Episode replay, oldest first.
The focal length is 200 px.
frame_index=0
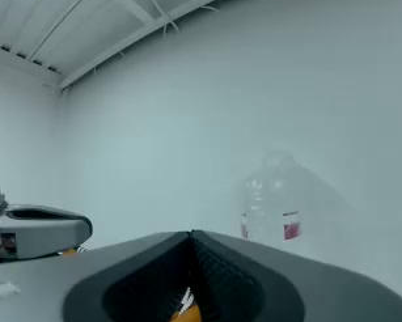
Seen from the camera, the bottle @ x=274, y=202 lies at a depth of 0.71 m.
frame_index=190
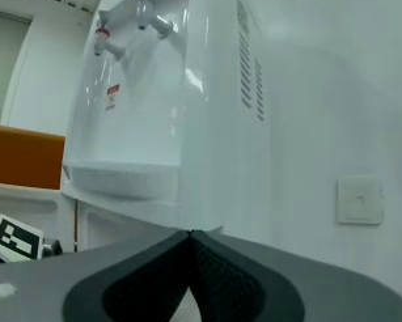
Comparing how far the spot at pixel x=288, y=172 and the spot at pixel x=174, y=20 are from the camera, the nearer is the spot at pixel x=174, y=20.
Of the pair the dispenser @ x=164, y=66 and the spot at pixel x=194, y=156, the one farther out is the dispenser @ x=164, y=66.
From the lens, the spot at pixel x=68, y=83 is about 2.32 m away.
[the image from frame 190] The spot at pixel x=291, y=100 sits 0.42 m from the camera.
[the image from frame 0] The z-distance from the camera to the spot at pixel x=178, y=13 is 1.35 m.
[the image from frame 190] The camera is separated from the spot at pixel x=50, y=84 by 2.17 m.
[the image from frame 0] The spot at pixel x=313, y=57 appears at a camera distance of 0.97 m.
